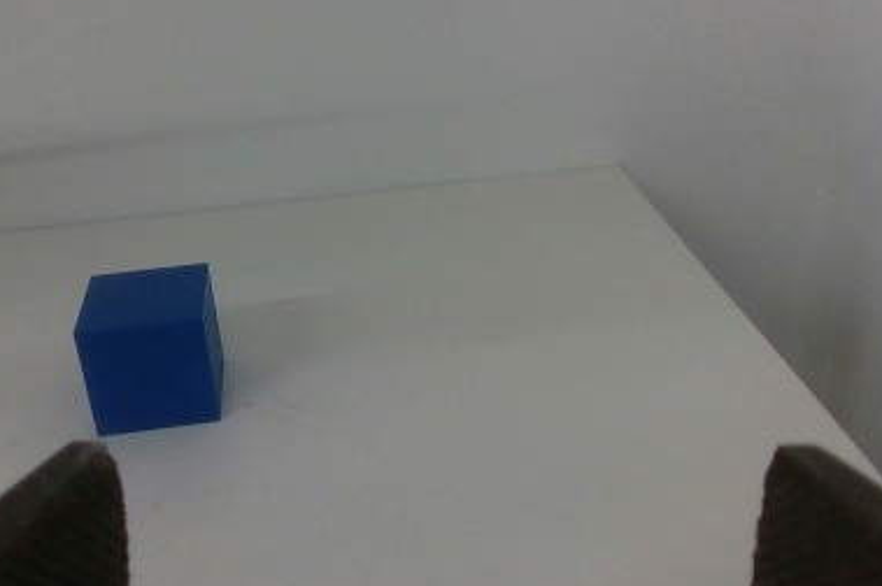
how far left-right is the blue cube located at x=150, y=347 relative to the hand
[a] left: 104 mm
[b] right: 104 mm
a
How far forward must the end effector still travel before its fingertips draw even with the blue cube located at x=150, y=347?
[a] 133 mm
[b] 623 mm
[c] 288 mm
c
